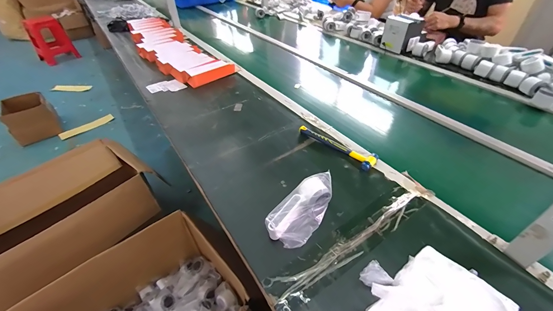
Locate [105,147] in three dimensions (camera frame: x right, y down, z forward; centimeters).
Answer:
(-89.5, -4.4, 133.3)

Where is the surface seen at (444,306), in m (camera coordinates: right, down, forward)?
(0.254, 0.229, 0.386)

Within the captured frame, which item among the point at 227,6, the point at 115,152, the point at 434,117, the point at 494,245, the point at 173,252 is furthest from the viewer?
the point at 227,6

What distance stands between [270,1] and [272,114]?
1521 mm

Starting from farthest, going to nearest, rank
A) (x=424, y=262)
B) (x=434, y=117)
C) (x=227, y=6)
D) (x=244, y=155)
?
(x=227, y=6) > (x=434, y=117) > (x=244, y=155) > (x=424, y=262)

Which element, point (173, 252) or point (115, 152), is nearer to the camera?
point (173, 252)

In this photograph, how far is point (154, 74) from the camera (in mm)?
1173

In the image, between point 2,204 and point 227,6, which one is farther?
point 227,6

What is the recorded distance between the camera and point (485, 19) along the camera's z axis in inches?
51.65

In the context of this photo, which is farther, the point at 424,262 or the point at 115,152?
the point at 115,152

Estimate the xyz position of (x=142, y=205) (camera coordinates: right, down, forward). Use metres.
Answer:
(-0.585, 0.220, 1.116)

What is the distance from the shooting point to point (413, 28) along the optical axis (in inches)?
46.89

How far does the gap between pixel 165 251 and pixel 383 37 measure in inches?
55.18

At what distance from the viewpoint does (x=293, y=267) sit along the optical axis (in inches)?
19.19

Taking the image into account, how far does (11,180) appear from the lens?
1.14 meters

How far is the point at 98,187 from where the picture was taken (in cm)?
123.8

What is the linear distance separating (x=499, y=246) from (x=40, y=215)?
1599mm

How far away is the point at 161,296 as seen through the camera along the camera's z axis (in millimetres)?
945

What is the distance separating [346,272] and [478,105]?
164.0cm

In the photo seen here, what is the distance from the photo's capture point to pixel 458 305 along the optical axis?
0.38 meters

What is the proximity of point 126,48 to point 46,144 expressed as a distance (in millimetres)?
1255

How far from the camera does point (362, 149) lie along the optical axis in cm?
71.7

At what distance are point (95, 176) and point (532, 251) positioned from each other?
1559 millimetres
